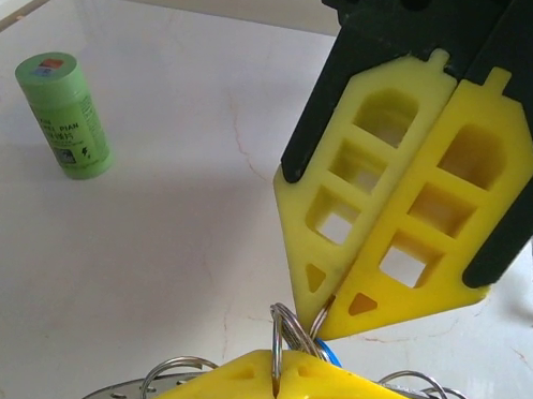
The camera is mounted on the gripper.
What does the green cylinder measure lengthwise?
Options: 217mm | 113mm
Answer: 113mm
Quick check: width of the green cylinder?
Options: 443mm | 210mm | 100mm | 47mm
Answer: 47mm
